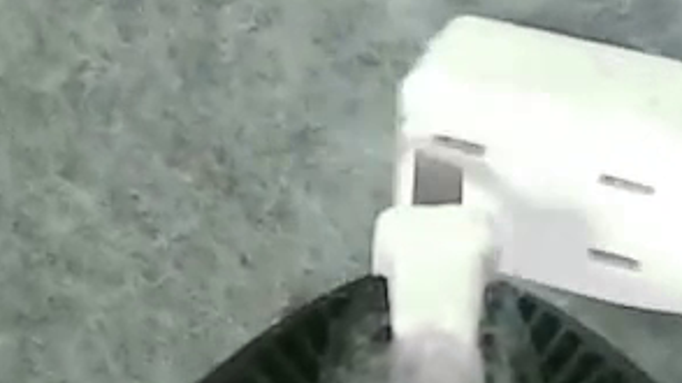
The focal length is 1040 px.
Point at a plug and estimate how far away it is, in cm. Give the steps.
Location: (639, 182)
Opposite edges: (586, 296), (643, 54)
Size in pixels = √((643 − 586)² + (296 − 54)²) = 249 px
Actual size ≈ 3.5 cm
Distance = focal length × actual size / size in pixels = 1040 × 3.5 / 249 = 14.6 cm
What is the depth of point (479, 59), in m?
0.144
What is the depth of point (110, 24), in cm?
17.3
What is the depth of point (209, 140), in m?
0.178
